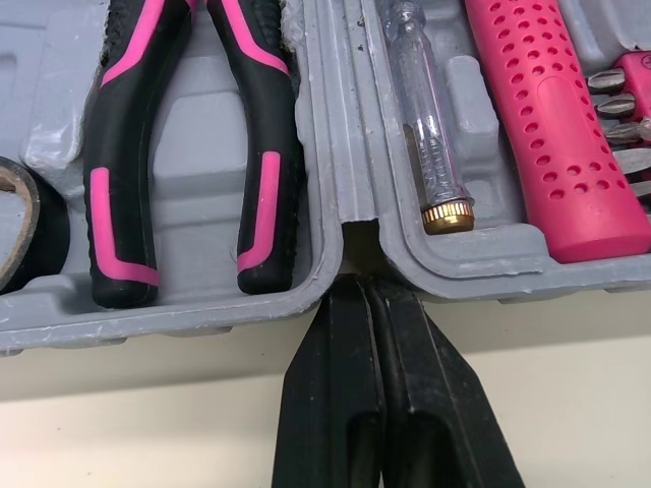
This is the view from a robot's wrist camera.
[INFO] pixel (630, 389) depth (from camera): 3.6 in
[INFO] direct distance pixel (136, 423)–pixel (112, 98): 3.0 in
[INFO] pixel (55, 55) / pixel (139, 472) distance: 4.3 in
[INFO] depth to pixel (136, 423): 3.7 in
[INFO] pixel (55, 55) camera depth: 4.2 in
